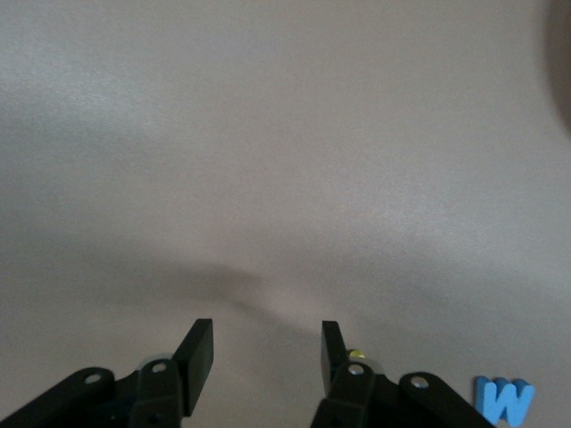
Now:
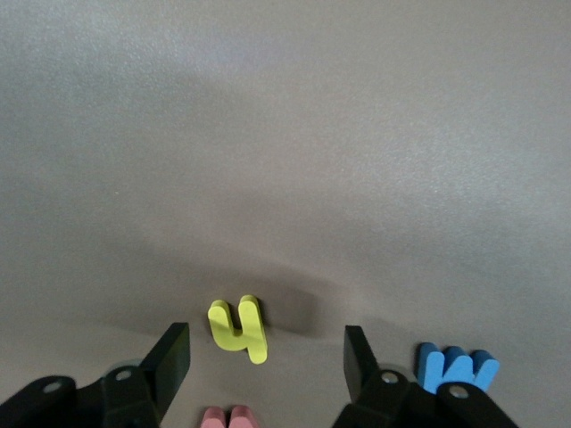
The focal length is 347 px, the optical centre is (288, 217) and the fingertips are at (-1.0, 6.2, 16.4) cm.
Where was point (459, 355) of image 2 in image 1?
[505, 384]
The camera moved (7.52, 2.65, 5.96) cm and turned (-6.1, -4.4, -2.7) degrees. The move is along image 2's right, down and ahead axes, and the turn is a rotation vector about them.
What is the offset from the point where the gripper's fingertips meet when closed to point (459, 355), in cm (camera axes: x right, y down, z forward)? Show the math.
In image 1: (505, 384)
Lens distortion: small
Without the rotation = (505, 384) rotated by (6.1, 4.4, 2.7) degrees = (525, 358)
Parallax in x = 525 - 459 = 66 px
Pixels from centre = 525 - 288 = 237 px
Depth = (focal length · move right - pixels from centre · move ahead) / parallax = (347 · 7.52 - 237 · 5.96) / 66 = (2609.44 - 1412.52) / 66 = 1196.92 / 66 = 18.1 cm
Right of the camera = (x - centre x) · depth / focal length = (459 - 288) · 18.1 / 347 = 8.9 cm
Down from the camera = (y - centre y) · depth / focal length = (355 - 217) · 18.1 / 347 = 7.2 cm
From the fingertips = (right, down, depth) - fingertips = (8.9, 7.2, 18.1) - (-1.0, 6.2, 16.4) = (9.9, 1.0, 1.7) cm
Would closing now pinch that exact spot? no
